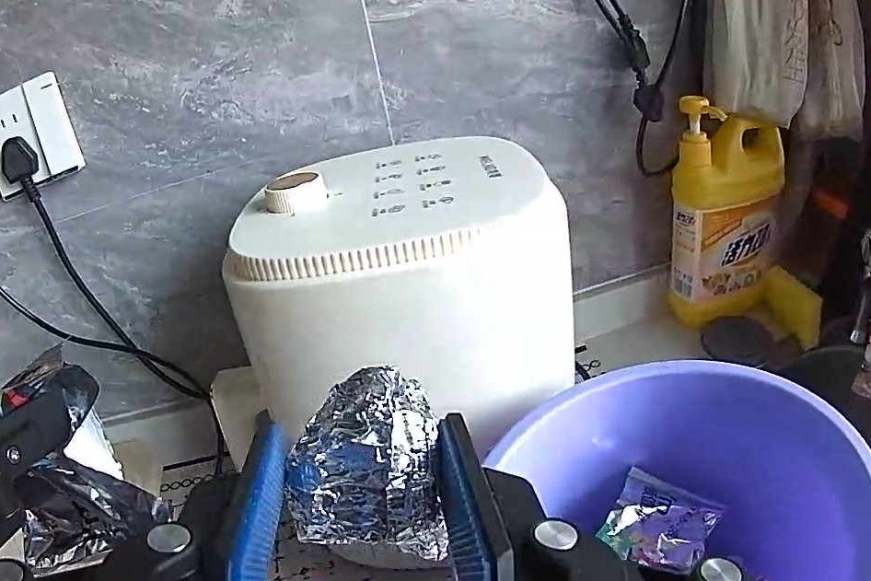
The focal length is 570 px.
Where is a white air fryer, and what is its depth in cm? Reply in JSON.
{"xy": [425, 258], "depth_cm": 26.2}
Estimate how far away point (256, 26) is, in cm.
41.6
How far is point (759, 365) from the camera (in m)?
0.446
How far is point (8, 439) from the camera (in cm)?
13.8
